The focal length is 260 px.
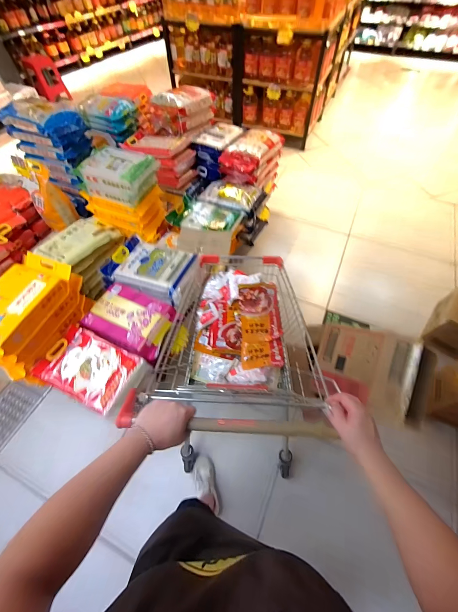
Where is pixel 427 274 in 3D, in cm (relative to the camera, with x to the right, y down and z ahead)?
(157.3, -25.2, 205.0)

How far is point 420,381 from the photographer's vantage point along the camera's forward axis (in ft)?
3.244

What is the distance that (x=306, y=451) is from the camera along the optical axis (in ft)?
4.013

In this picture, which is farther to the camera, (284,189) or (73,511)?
(284,189)

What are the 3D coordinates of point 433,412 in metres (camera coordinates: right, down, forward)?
(1.042, 0.542, 1.323)

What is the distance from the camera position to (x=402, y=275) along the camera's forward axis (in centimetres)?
226.6

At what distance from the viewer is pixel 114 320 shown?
108.8cm

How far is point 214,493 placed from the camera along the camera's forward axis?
3.685ft

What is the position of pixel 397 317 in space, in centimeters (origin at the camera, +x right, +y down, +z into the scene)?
(135.2, 9.0, 208.3)

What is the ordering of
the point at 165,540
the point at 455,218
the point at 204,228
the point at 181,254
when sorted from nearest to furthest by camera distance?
1. the point at 165,540
2. the point at 181,254
3. the point at 204,228
4. the point at 455,218

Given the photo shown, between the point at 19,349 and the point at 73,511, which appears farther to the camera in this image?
the point at 19,349

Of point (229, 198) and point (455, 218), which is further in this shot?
point (455, 218)

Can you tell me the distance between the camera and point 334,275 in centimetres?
178.8

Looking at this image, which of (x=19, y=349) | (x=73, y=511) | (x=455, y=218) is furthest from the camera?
(x=455, y=218)

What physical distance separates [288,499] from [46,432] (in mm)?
1258

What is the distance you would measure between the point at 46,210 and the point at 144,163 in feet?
2.024

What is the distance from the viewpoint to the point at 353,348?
106.8 centimetres

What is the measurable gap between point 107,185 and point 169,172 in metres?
0.447

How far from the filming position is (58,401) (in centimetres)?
141.4

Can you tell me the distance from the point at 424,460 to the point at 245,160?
1.912 metres

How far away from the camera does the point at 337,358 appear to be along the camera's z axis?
1.099m

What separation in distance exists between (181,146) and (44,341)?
1332mm

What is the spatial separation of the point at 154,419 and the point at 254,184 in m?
1.622
